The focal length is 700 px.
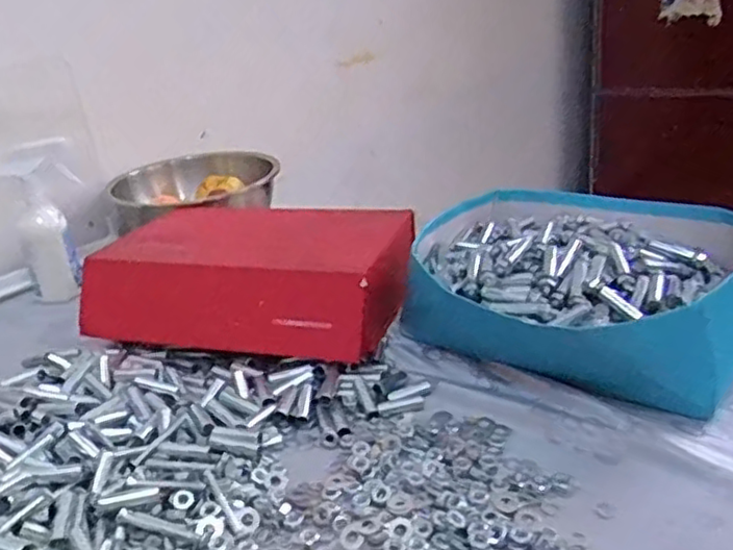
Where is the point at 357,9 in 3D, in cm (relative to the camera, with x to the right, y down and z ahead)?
(-2.0, -58.8, 155.0)

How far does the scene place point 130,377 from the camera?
62.4cm

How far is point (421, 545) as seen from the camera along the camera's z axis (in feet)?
1.444

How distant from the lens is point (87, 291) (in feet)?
2.319

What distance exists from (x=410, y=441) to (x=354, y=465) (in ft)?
0.159

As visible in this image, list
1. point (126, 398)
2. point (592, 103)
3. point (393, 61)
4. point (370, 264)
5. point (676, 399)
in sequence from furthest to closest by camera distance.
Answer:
1. point (592, 103)
2. point (393, 61)
3. point (370, 264)
4. point (126, 398)
5. point (676, 399)

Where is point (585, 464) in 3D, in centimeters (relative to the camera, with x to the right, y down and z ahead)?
(15.6, 13.5, 49.9)

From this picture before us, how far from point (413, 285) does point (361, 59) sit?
1.067 metres

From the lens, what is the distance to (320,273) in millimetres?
634

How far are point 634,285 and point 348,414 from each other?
0.262m

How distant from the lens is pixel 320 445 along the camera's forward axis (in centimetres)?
54.6

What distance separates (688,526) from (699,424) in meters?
0.104

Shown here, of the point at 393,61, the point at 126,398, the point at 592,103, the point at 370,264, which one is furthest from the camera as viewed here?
the point at 592,103

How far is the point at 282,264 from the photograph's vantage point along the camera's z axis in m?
0.652

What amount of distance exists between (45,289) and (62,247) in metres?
0.056

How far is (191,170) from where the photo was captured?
1.015 metres

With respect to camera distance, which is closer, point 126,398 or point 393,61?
point 126,398

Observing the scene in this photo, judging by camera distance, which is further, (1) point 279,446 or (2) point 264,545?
(1) point 279,446

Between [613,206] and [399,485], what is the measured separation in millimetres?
415

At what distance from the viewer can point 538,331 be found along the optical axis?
0.544 m

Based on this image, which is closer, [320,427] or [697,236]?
[320,427]

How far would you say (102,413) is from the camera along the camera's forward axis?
57.4 cm

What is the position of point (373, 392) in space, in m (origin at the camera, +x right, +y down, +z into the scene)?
(0.005, 0.099, 0.590)
